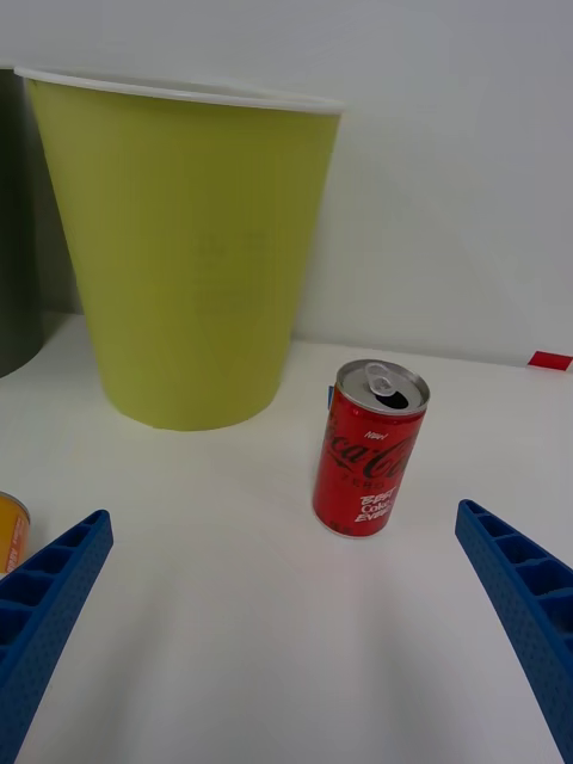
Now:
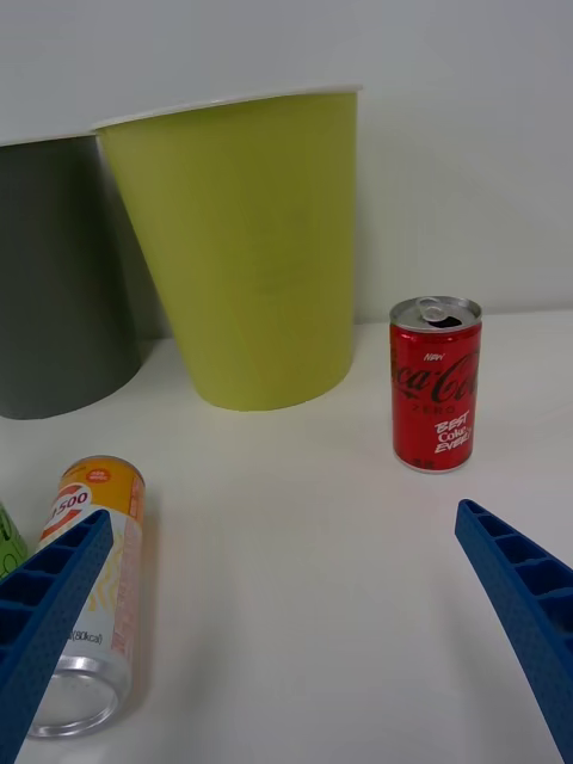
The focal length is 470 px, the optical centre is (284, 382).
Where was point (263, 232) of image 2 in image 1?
[212, 249]
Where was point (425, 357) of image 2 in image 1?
[366, 434]
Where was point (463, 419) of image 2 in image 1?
[389, 494]
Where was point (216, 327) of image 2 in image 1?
[140, 338]
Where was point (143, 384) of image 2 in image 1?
[43, 371]
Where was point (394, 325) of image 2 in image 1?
[339, 390]
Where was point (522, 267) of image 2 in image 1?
[457, 316]
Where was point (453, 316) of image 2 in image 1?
[400, 392]
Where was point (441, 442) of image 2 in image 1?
[363, 512]
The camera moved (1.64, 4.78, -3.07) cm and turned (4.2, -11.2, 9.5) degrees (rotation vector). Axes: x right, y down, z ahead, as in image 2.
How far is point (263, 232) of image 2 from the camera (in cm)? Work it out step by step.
In image 1: (212, 249)
Lens distortion: small
Without the rotation = (212, 249) rotated by (-4.2, 11.2, -9.5) degrees = (287, 293)
Disparity in y = 293 - 232 = 61 px
Pixels from centre = 293 - 382 = -89 px
Depth = (focal length * move down - pixels from centre * move ahead) / disparity = (470 * 4.78 - (-89) * (-3.07)) / 61 = (2246.6 - 273.23) / 61 = 1973.37 / 61 = 32.4 cm
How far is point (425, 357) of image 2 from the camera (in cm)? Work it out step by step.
In image 1: (366, 434)
Lens distortion: small
Without the rotation = (366, 434) rotated by (-4.2, 11.2, -9.5) degrees = (478, 450)
Disparity in y = 450 - 357 = 93 px
Pixels from centre = 450 - 382 = 68 px
Depth = (focal length * move down - pixels from centre * move ahead) / disparity = (470 * 4.78 - 68 * (-3.07)) / 93 = (2246.6 - (-208.76)) / 93 = 2455.36 / 93 = 26.4 cm
